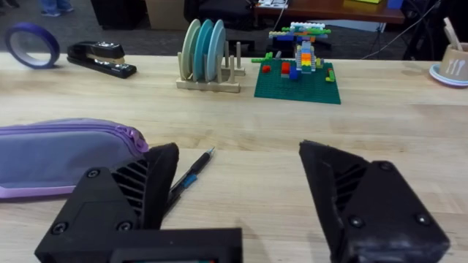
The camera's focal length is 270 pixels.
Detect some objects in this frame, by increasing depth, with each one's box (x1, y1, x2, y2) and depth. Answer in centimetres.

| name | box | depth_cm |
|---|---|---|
| purple pencil case | [0, 118, 148, 199] | 30.0 |
| black pen | [165, 148, 214, 214] | 33.8 |
| plate | [193, 20, 214, 80] | 47.1 |
| plate | [206, 20, 226, 81] | 47.1 |
| plate | [181, 19, 200, 79] | 47.6 |
| green lego baseplate | [254, 60, 341, 104] | 53.1 |
| colorful lego structure | [252, 22, 341, 104] | 56.0 |
| plate | [429, 64, 468, 87] | 56.0 |
| black stapler | [67, 41, 137, 79] | 56.2 |
| purple tape roll | [6, 23, 60, 69] | 57.1 |
| cardboard box | [146, 0, 189, 31] | 300.4 |

